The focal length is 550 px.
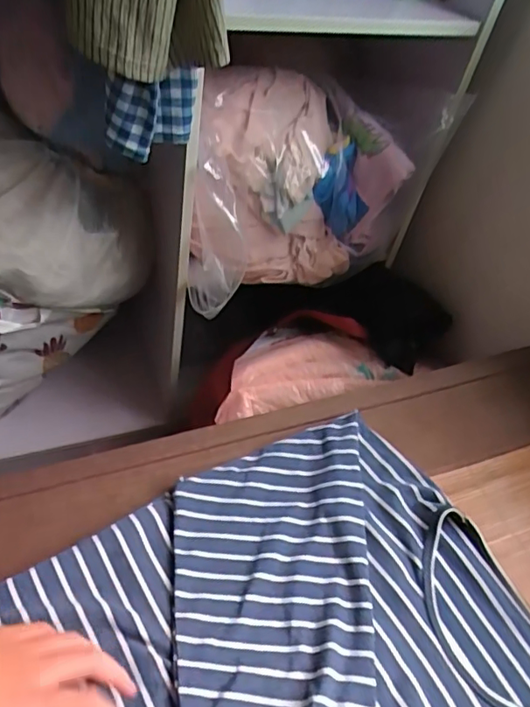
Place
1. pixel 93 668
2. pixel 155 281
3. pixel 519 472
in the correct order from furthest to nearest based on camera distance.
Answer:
pixel 155 281 > pixel 519 472 > pixel 93 668

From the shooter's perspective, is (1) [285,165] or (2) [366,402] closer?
(2) [366,402]

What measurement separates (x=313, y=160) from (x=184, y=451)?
1.494 ft

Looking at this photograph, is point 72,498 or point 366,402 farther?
point 366,402

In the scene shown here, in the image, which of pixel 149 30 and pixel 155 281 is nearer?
pixel 149 30

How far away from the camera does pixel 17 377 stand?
3.149ft

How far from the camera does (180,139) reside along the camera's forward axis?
656mm

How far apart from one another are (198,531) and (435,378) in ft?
1.154

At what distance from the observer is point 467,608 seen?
1.612 ft

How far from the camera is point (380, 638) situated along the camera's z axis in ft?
1.495

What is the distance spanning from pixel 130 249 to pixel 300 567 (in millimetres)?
577

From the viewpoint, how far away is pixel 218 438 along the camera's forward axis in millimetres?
602

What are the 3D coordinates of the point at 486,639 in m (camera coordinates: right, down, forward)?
(0.191, 0.246, 0.475)

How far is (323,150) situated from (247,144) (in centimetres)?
12.1

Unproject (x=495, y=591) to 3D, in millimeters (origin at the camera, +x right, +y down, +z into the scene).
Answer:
(211, 218, 505)

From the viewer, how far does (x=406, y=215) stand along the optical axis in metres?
0.867

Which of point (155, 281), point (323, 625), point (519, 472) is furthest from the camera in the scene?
point (155, 281)

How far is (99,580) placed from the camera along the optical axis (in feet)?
1.506

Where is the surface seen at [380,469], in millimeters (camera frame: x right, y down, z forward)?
(123, 123, 583)

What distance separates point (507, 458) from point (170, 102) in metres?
0.546

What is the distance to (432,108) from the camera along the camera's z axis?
29.90 inches

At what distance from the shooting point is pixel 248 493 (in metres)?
0.542

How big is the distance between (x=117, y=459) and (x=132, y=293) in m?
0.430
